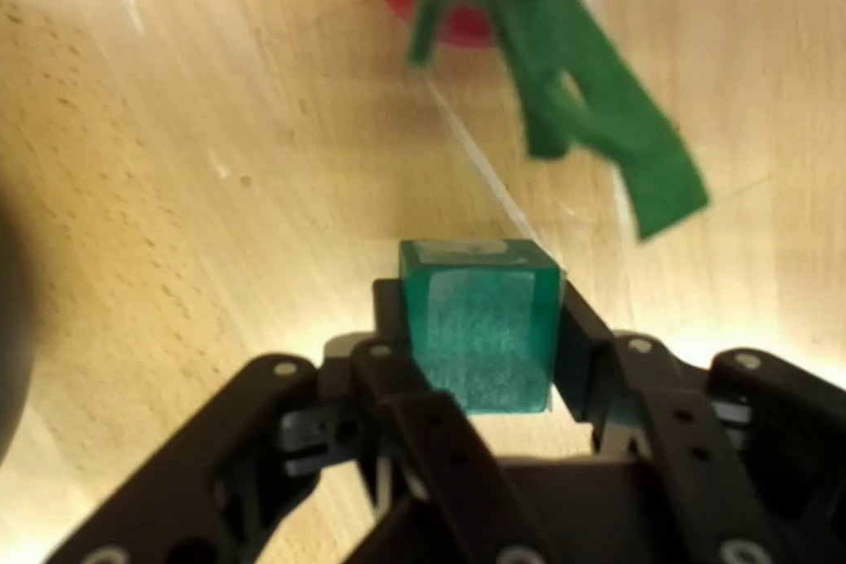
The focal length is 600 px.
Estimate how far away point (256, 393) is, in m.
0.109
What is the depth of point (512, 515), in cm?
7.3
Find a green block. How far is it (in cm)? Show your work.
Location: (481, 284)
Edges: (409, 326), (557, 326)
Apparent size = 557 - 409 = 148 px
Real size: about 3.6 cm
Depth = focal length * real size / apparent size = 600 * 3.6 / 148 = 14.6 cm
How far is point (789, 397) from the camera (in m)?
0.108
